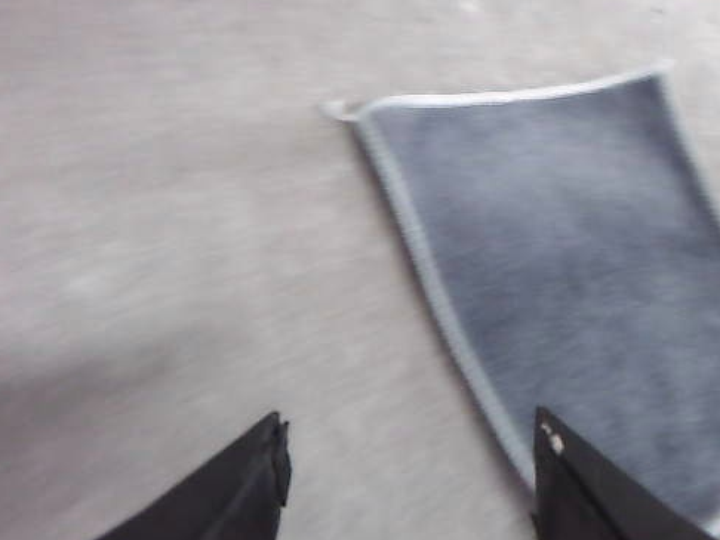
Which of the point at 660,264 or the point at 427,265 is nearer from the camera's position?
the point at 427,265

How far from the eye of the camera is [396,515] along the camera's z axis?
25.6cm

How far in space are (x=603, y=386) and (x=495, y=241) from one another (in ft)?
0.288

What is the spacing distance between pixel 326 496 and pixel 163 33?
210mm

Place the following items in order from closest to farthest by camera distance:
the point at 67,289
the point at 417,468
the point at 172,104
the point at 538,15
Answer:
the point at 67,289, the point at 417,468, the point at 172,104, the point at 538,15

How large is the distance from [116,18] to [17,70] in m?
0.050

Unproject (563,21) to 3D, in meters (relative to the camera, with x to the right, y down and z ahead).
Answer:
(0.136, -0.167, 0.444)

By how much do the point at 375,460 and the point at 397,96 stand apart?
0.608 feet

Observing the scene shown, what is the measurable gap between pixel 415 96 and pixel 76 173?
171 mm

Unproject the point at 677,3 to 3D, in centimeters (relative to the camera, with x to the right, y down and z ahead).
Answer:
(25.4, -21.4, 52.6)

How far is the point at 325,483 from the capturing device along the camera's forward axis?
250 millimetres

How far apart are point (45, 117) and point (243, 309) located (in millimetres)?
104

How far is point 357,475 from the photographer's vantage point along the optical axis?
256mm

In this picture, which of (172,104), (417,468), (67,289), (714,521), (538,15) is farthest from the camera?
(538,15)

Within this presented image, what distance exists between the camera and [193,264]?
0.871 ft

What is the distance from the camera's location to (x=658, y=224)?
39.0cm

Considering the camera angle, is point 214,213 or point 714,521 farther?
point 714,521

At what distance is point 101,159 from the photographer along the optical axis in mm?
268

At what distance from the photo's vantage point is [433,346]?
29.3 centimetres

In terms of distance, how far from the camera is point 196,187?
0.280m

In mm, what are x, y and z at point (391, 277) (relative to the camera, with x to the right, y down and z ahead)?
(14, 3, 300)

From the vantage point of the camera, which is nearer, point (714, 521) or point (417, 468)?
point (417, 468)

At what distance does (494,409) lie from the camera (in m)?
0.290
